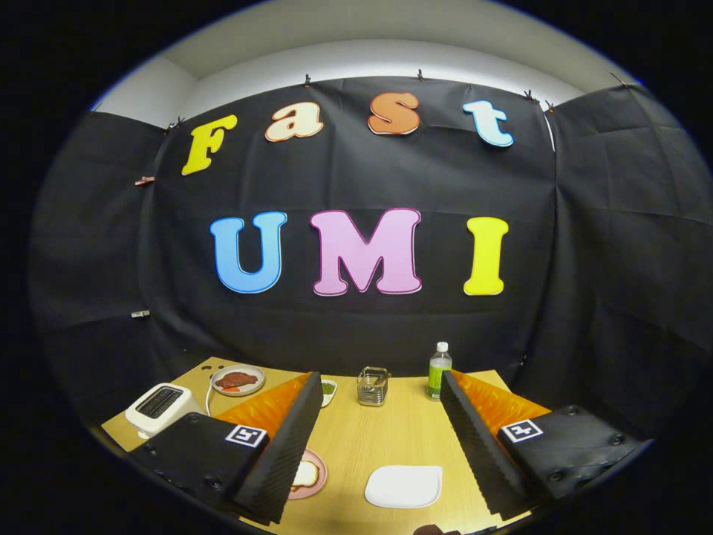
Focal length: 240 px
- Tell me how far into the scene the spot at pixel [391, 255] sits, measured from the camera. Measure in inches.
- approx. 32.0 inches
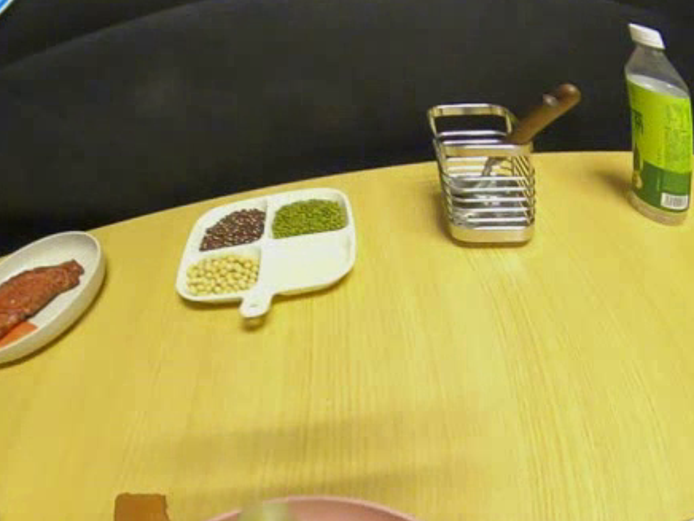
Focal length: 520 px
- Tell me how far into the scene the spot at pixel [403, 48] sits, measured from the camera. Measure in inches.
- approx. 22.5 inches
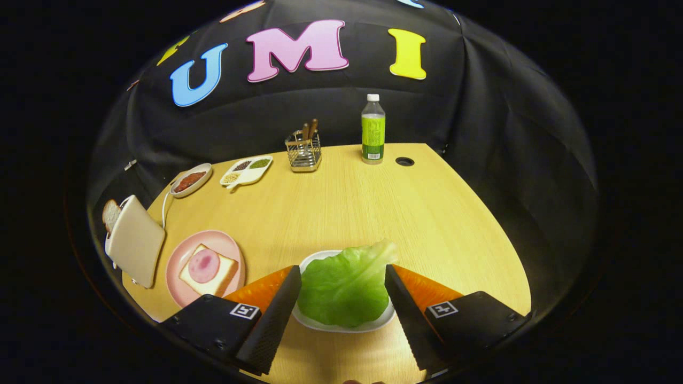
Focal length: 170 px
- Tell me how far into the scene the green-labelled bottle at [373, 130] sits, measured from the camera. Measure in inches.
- approx. 16.3 inches
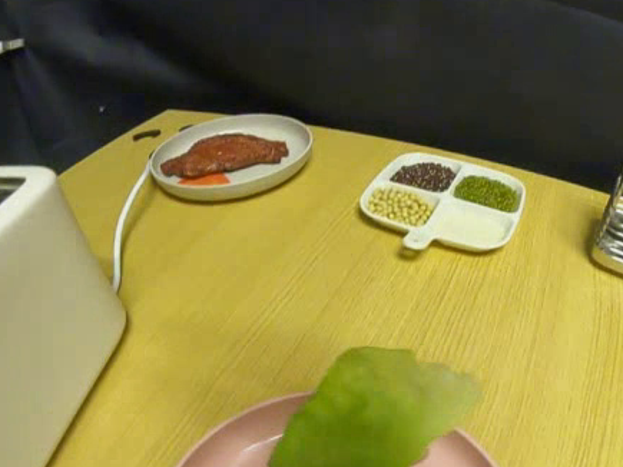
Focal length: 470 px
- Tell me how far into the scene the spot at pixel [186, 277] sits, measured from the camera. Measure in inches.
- approx. 16.8 inches
